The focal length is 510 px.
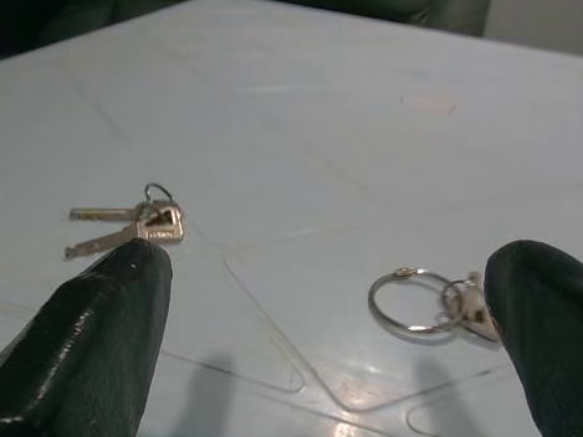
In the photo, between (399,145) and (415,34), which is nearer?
(399,145)

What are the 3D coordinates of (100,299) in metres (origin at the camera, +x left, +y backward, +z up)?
(0.027, -0.071, -0.012)

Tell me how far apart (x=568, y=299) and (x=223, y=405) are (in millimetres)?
126

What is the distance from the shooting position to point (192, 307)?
20.9 cm

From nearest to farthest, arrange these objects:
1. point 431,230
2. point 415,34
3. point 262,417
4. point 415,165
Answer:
1. point 262,417
2. point 431,230
3. point 415,165
4. point 415,34

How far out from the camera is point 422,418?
17.5 cm

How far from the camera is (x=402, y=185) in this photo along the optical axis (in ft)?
1.07

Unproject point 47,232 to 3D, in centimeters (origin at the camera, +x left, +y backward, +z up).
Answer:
(11.7, -24.2, -0.7)

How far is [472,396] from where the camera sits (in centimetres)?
18.5

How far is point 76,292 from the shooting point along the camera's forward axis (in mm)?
72

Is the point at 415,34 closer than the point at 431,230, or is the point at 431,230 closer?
the point at 431,230

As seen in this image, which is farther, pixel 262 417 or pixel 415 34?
pixel 415 34

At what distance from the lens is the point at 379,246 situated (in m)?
0.26

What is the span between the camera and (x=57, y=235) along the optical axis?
0.24m

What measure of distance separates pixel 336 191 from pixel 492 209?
0.10 m

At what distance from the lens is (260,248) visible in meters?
0.25

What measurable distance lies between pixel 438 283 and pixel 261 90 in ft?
0.94

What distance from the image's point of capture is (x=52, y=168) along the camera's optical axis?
0.30 meters

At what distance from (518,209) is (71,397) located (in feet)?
1.01

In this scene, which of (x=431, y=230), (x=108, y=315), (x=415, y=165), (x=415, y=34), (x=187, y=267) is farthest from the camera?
(x=415, y=34)

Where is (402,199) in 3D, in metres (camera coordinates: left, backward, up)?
(-0.067, -0.310, 0.012)

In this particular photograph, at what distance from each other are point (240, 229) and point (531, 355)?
0.19 meters

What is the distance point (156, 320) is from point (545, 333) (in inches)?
2.64
